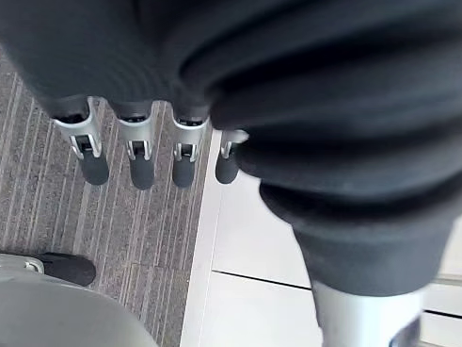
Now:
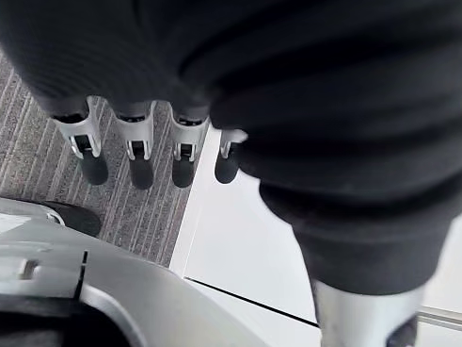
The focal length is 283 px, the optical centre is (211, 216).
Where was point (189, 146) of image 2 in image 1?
on the gripper
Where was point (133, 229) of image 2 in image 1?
[157, 232]
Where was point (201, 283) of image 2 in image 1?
[228, 273]
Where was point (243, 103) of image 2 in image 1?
on the gripper
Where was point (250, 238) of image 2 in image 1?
[274, 228]
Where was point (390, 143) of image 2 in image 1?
on the gripper
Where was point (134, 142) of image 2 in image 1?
on the gripper
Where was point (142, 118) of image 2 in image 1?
on the gripper
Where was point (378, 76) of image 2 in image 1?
on the gripper
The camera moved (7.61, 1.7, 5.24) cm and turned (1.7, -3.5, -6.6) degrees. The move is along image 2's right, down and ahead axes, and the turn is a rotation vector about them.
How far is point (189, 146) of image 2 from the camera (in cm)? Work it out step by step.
Match in image 1: it moves with the camera, so can't triangulate
Depth ~ 15.1 cm
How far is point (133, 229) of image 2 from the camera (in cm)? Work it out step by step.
Match in image 1: (157, 232)
Lens distortion: small
Without the rotation = (157, 232) rotated by (-1.7, 3.5, 6.6) degrees = (173, 235)
Parallax in x = 173 - 133 = 40 px
Pixels from centre = 173 - 211 = -38 px
Depth = (focal length * move right - pixels from centre * move ahead) / parallax = (283 * 7.61 - (-38) * 5.24) / 40 = (2153.63 - (-199.12)) / 40 = 2352.75 / 40 = 58.8 cm
